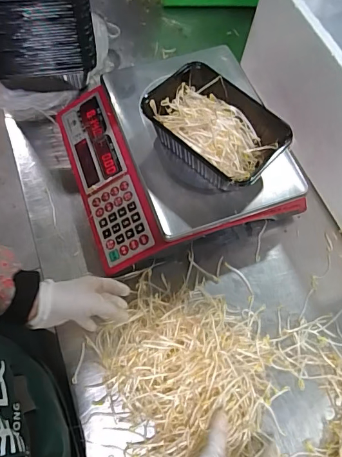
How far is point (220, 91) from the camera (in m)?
0.506
